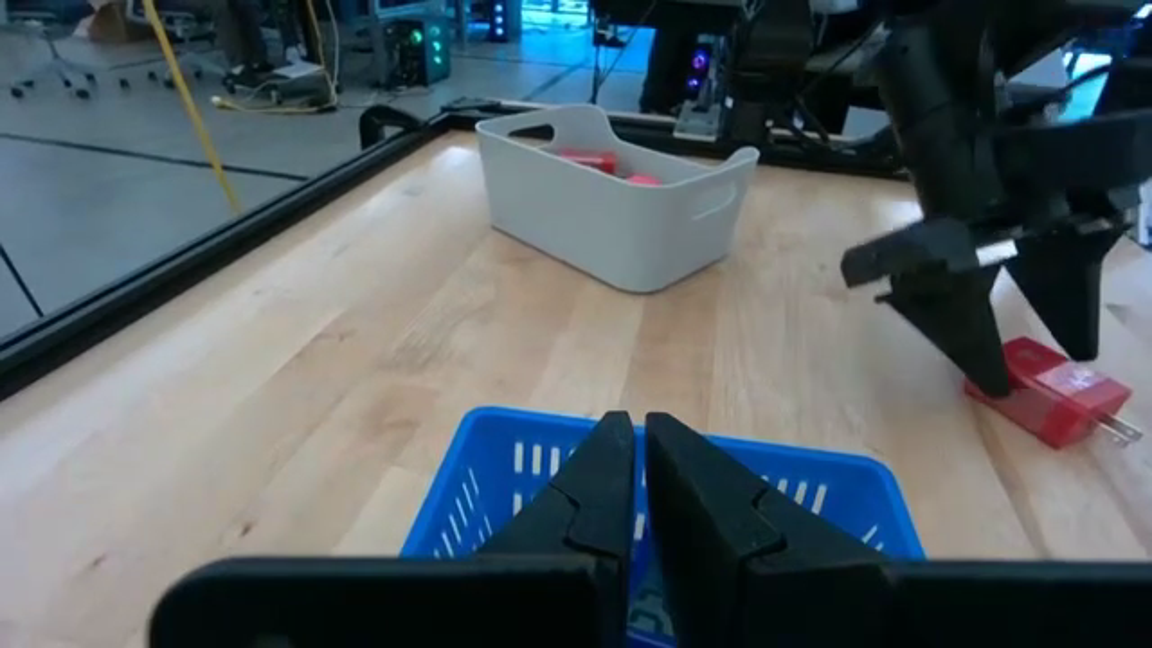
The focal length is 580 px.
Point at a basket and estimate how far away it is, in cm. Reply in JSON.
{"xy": [638, 233], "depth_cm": 38.0}
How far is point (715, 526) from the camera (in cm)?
6.6
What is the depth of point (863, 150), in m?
0.662
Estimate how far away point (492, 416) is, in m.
0.221
